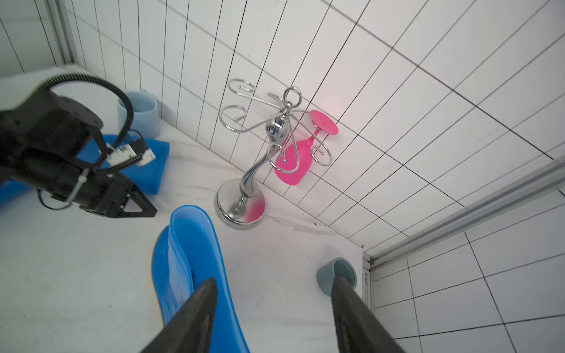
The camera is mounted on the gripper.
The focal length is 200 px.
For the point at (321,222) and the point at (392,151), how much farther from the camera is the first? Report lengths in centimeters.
Roughly 19.0 centimetres
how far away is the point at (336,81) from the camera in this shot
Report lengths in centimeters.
Roughly 43.5 centimetres
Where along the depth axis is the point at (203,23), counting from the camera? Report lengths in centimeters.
Roughly 45.5 centimetres
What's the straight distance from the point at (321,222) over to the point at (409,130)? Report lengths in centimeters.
Roughly 36.2 centimetres
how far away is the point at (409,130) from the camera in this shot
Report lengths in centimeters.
Roughly 43.8 centimetres
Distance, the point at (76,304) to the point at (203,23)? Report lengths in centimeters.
Roughly 56.5 centimetres
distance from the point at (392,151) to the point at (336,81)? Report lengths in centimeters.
Roughly 20.6 centimetres
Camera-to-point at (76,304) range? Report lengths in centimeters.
Roughly 32.4 centimetres
